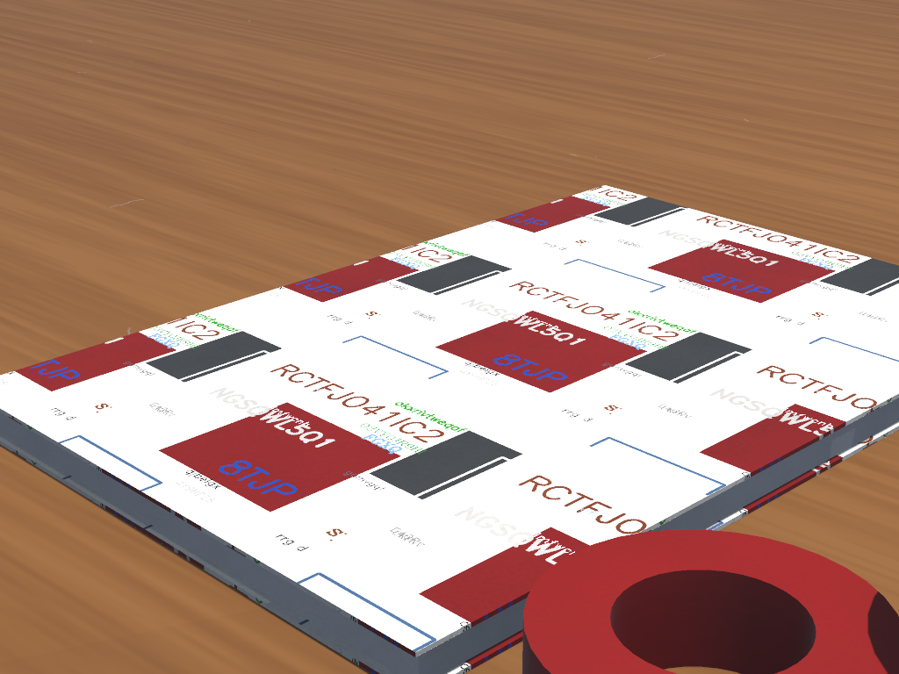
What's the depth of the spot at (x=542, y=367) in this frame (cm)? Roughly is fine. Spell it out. thirty-seven centimetres
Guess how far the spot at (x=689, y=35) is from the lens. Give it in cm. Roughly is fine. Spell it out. seventy-six centimetres
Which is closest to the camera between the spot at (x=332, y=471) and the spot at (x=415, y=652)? the spot at (x=415, y=652)
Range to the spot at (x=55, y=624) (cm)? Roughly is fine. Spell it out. twenty-nine centimetres
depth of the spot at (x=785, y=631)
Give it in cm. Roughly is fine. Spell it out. twenty-six centimetres
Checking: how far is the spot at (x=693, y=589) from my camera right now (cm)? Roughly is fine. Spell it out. twenty-seven centimetres
